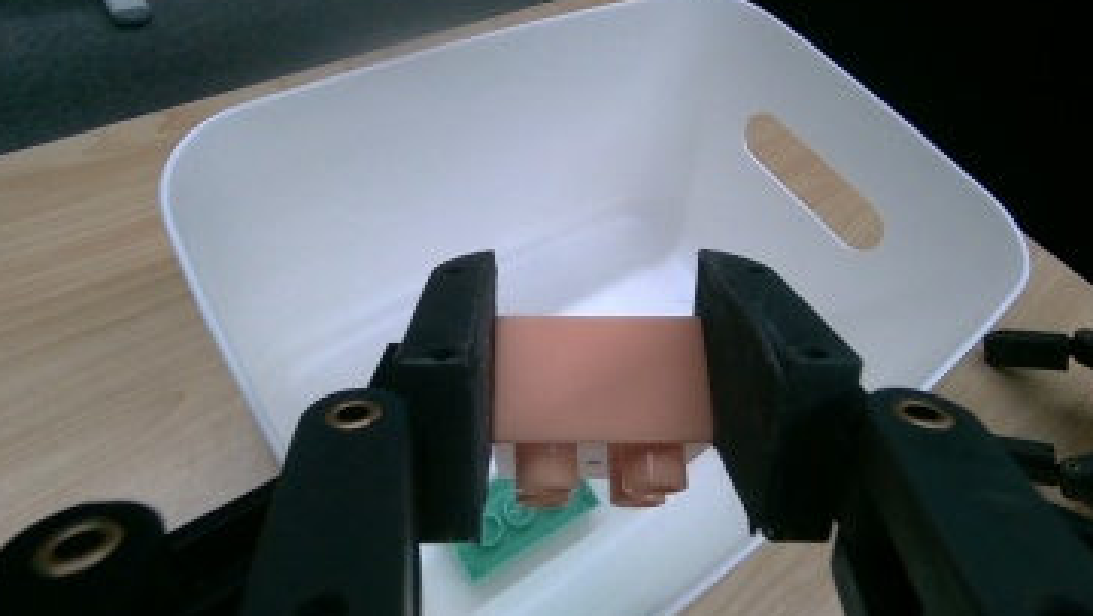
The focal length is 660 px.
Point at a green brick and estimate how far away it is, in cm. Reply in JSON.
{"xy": [520, 526], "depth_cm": 27.1}
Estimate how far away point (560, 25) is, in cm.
25.8
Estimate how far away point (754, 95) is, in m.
0.311
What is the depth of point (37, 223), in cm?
32.4
